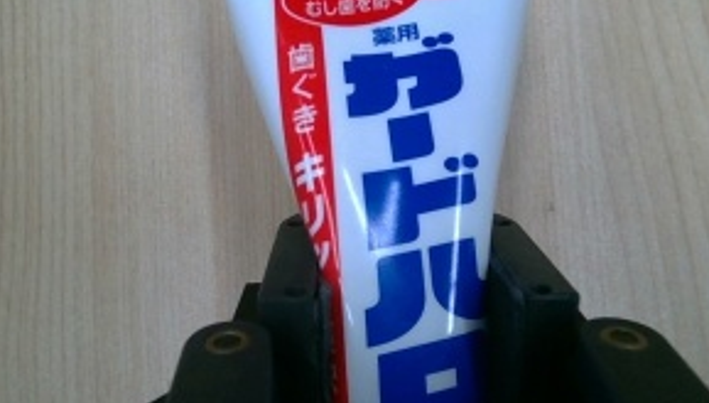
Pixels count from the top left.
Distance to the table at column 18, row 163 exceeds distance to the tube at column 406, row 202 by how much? 46 mm.
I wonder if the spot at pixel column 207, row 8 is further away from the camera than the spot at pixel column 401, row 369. Yes.
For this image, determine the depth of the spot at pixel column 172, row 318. 120 mm.
